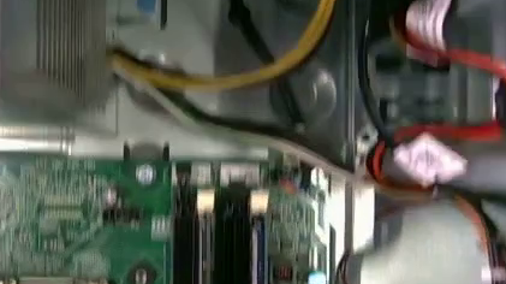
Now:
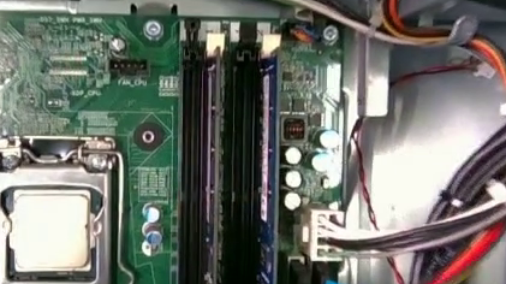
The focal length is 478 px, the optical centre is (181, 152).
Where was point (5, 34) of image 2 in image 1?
[2, 177]
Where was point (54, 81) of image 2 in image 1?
[49, 223]
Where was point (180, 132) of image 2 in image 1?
[172, 273]
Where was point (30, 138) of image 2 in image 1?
[26, 282]
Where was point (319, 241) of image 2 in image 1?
out of view
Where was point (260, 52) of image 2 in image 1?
[249, 207]
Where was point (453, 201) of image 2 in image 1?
out of view
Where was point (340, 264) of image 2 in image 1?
out of view
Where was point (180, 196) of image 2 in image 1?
out of view
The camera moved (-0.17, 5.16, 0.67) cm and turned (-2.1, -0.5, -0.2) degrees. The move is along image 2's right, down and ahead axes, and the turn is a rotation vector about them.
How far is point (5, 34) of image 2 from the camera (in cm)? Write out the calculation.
Match in image 1: (2, 177)
Lens distortion: small
Without the rotation = (2, 177) rotated by (2.1, 0.5, 0.2) degrees = (7, 159)
Shift in y = 159 − 34 = 125 px
Pixels from centre = 159 − 152 = 7 px
Depth = (focal length × move down − pixels from centre × move ahead) / shift = (478 × 5.16 − 7 × 0.67) / 125 = (2466.48 − 4.69) / 125 = 2461.79 / 125 = 19.7 cm
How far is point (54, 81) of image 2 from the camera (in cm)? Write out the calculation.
Match in image 1: (49, 223)
Lens distortion: small
Without the rotation = (49, 223) rotated by (2.1, 0.5, 0.2) degrees = (54, 205)
Shift in y = 205 − 81 = 124 px
Pixels from centre = 205 − 152 = 53 px
Depth = (focal length × move down − pixels from centre × move ahead) / shift = (478 × 5.16 − 53 × 0.67) / 124 = (2466.48 − 35.51) / 124 = 2430.97 / 124 = 19.6 cm
